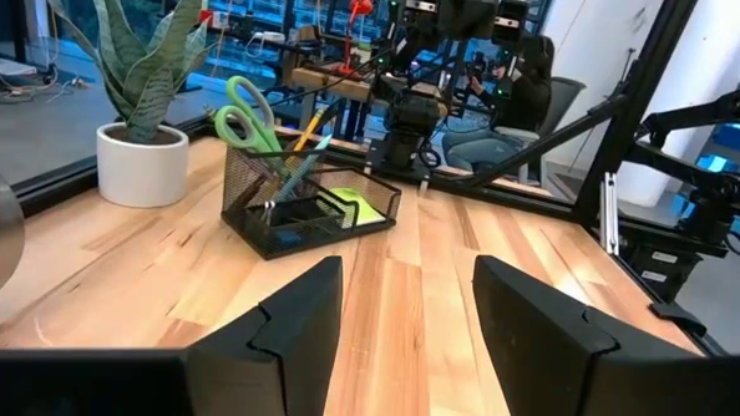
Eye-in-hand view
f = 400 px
The camera sees the point at <76, 66> at a depth of 4.3 m.
The depth at the point at <14, 157> is 2.4 m.
The range from the camera to the point at <409, 300> is 0.4 m.
Going straight from the point at <14, 157> to the point at <689, 74> covers 4.9 m.
In terms of distance to the camera, between the point at <724, 79> and the point at <24, 10> the larger belongs to the point at <24, 10>.
